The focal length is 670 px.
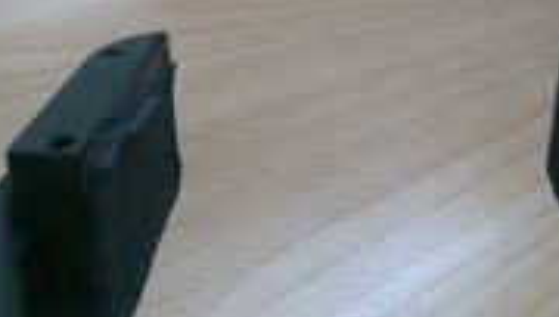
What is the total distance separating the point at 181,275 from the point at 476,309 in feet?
0.26

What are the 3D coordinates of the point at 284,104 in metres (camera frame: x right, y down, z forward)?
(0.002, -0.018, 0.223)

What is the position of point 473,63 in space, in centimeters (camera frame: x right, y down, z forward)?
(7.3, -3.6, 24.7)

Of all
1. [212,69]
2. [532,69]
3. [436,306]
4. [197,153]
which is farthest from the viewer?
[532,69]

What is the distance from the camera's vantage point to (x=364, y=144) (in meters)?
0.22

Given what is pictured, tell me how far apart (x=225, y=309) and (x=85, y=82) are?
103 mm

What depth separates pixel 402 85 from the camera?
23.6 centimetres

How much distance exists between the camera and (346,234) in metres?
0.20

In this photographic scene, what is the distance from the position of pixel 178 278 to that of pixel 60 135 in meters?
0.11

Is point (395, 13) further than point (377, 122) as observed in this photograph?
Yes

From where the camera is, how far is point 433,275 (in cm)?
19.1

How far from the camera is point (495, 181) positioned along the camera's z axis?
21.5 centimetres

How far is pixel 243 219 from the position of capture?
0.639 ft

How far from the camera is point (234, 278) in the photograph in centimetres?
18.3

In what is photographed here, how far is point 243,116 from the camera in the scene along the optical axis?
218 millimetres

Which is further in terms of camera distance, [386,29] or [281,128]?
[386,29]

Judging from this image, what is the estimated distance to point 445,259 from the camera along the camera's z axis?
0.20 metres

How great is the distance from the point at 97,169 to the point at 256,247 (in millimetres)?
118

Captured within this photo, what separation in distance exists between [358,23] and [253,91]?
5.7 centimetres

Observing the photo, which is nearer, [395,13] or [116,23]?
[116,23]

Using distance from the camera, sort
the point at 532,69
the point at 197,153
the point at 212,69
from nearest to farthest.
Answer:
1. the point at 197,153
2. the point at 212,69
3. the point at 532,69

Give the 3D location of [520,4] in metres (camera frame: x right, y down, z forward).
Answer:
(0.102, -0.065, 0.275)

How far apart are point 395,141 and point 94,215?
6.16 inches
